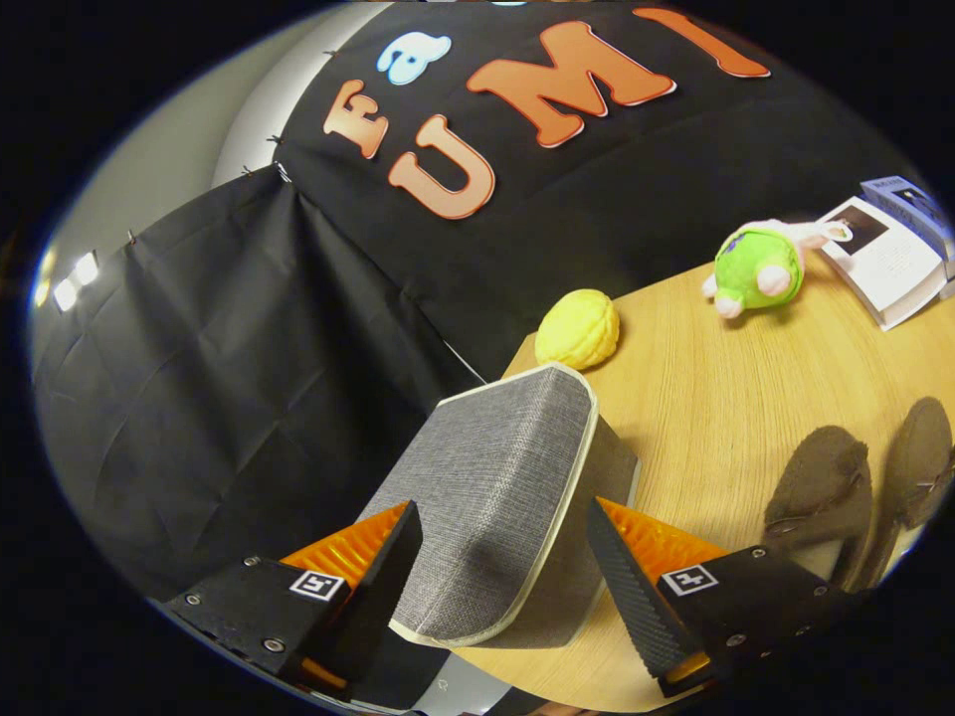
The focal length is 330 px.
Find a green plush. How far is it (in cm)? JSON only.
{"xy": [758, 268], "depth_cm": 26.3}
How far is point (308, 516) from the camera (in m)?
0.716
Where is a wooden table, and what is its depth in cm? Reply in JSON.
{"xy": [714, 397], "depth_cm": 31.3}
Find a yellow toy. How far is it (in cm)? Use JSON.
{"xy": [577, 328], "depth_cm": 49.9}
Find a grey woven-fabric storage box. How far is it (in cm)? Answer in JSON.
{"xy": [495, 487], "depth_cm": 18.3}
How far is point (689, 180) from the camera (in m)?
0.446
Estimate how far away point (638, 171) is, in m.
0.489
